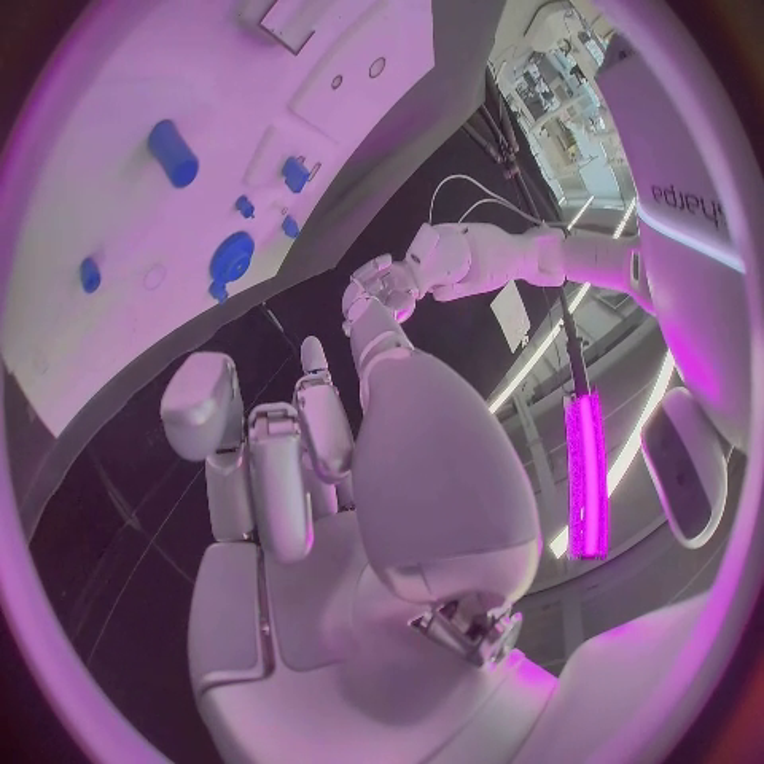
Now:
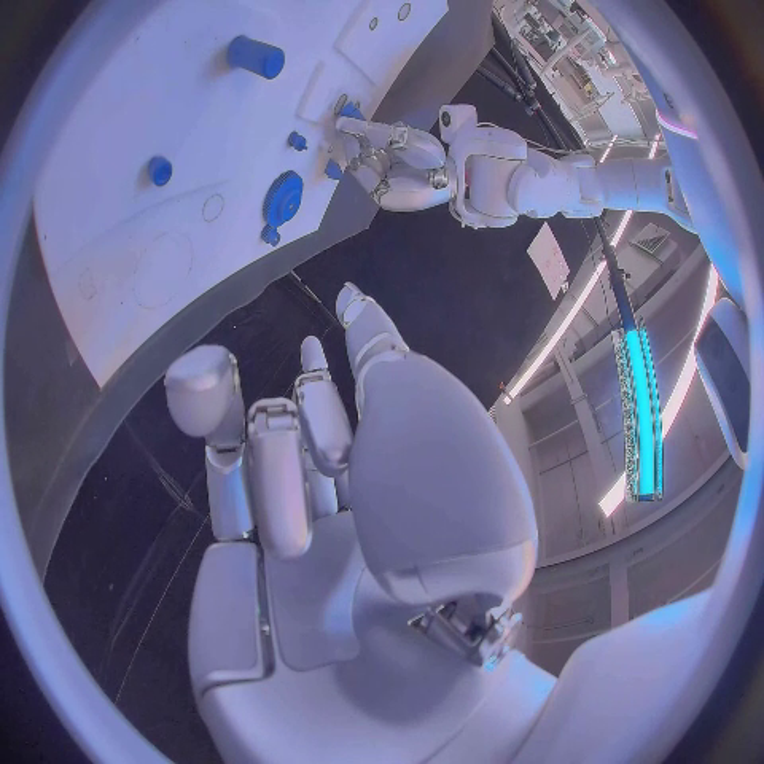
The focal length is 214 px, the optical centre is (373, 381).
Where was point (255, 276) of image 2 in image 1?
[205, 324]
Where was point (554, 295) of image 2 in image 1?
[513, 348]
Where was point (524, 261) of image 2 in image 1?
[487, 315]
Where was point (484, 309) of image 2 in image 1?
[443, 357]
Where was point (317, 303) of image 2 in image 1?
[279, 331]
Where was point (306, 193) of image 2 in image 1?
[259, 247]
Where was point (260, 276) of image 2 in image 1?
[210, 323]
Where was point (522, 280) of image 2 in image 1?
[483, 333]
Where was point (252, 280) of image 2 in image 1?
[201, 328]
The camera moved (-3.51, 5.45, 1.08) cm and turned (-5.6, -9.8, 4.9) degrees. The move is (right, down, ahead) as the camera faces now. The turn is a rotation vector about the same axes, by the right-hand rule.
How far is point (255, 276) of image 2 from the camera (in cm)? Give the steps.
Same point in image 1: (205, 324)
Lens distortion: too large to triangulate
Depth by eye ≈ 29.4 cm
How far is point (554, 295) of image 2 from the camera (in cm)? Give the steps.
Same point in image 1: (513, 348)
Lens distortion: too large to triangulate
Depth by eye ≈ 94.1 cm
